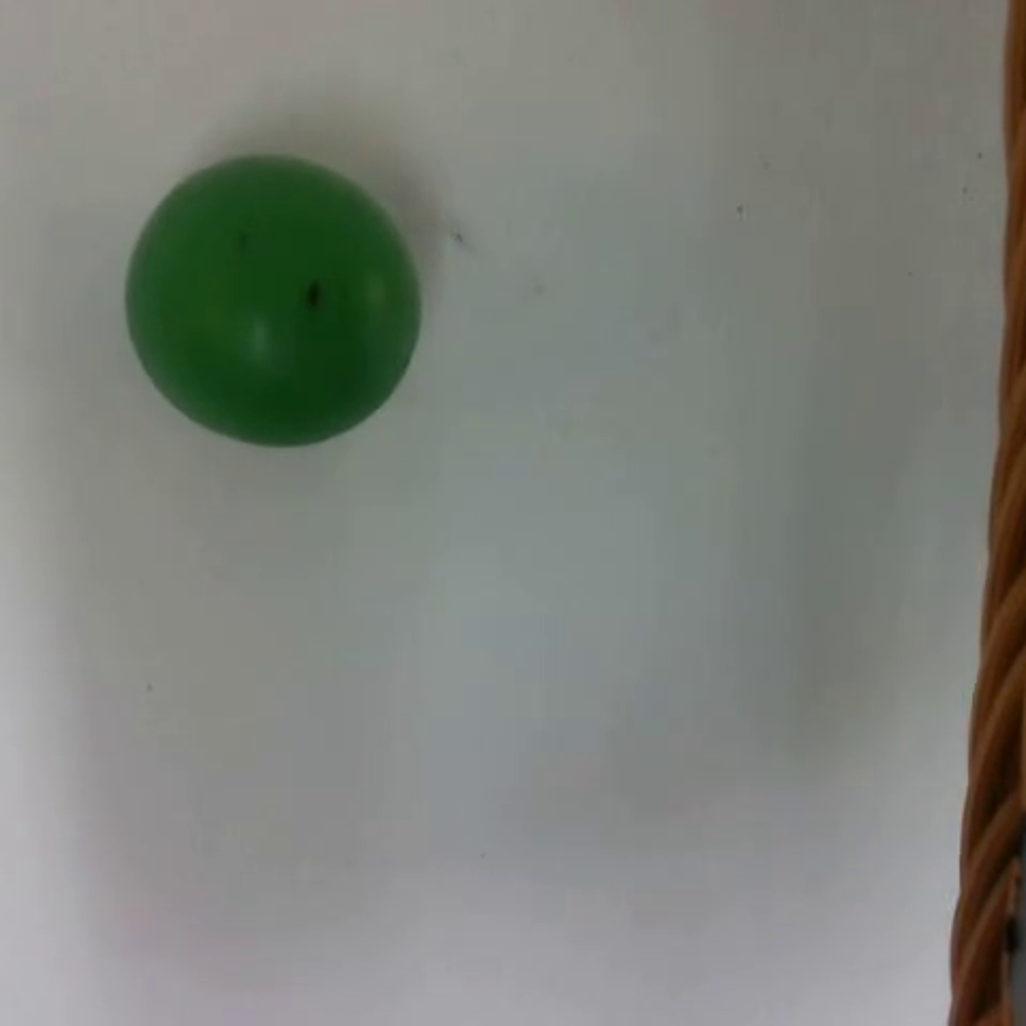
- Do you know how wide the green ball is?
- 4.3 centimetres
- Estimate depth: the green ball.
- 19.1 centimetres
